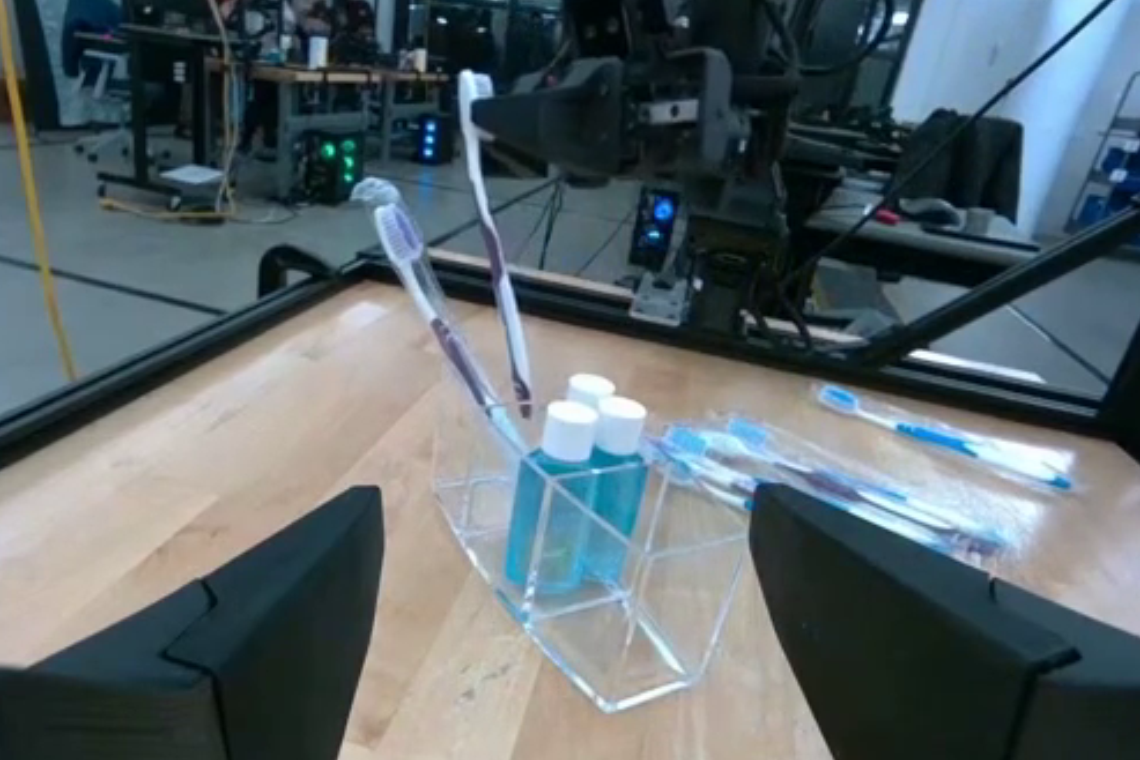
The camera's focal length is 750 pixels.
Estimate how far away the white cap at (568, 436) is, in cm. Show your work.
Actual size ≈ 2.6 cm
Endpoints: (564, 461), (574, 402)
Apparent size = √((574 − 564)² + (461 − 402)²) = 60 px
Distance from the camera = focal length × actual size / apparent size = 750 × 2.6 / 60 = 32.5 cm
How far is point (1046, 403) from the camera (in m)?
0.68
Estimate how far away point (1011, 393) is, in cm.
68.1
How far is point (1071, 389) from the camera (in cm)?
71.6
